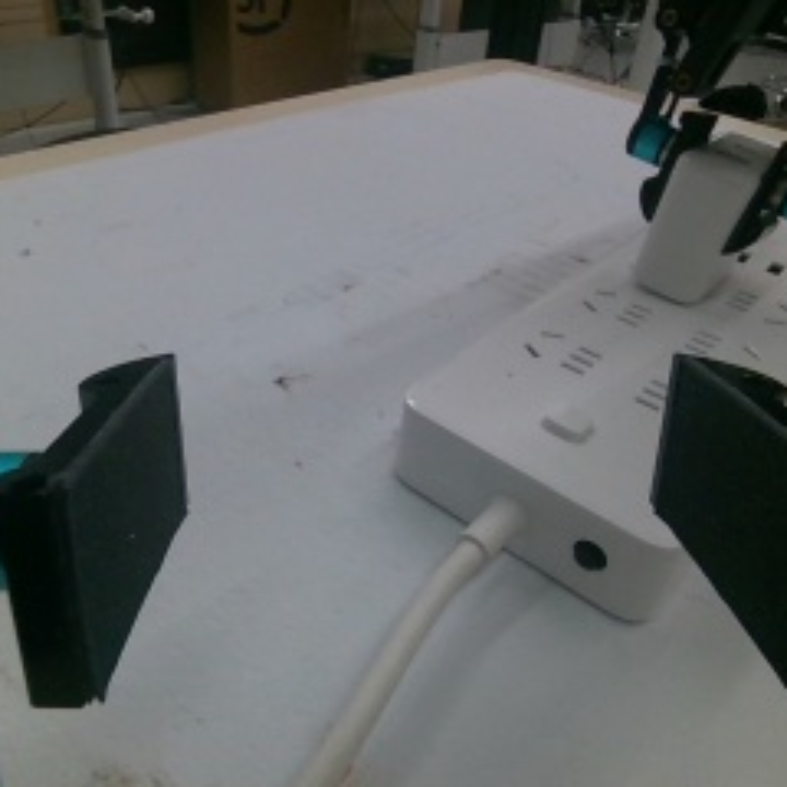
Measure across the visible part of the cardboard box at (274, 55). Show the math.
True size ≈ 56.4 cm
Endpoints: (195, 55), (345, 55)
Size in pixels = 345 − 195 = 150 px
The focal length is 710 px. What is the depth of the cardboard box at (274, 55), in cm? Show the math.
Distance = focal length × true size ÷ size in pixels = 710 × 56.4 ÷ 150 = 267.0 cm
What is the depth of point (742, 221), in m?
0.245
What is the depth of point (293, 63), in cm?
259.5
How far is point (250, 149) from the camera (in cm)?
46.0
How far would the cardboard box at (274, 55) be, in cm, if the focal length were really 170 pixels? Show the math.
Distance = focal length × true size ÷ size in pixels = 170 × 56.4 ÷ 150 = 63.9 cm
